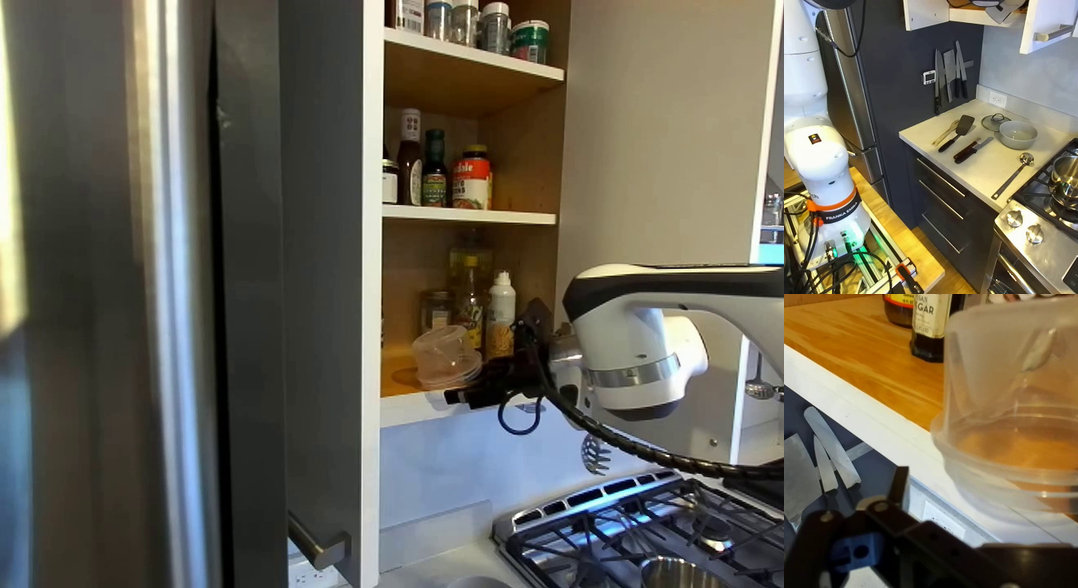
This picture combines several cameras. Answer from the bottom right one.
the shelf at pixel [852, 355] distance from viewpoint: 280 mm
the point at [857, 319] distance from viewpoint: 356 mm
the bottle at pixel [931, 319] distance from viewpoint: 266 mm
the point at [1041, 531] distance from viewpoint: 174 mm
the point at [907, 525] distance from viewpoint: 101 mm
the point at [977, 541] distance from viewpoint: 697 mm
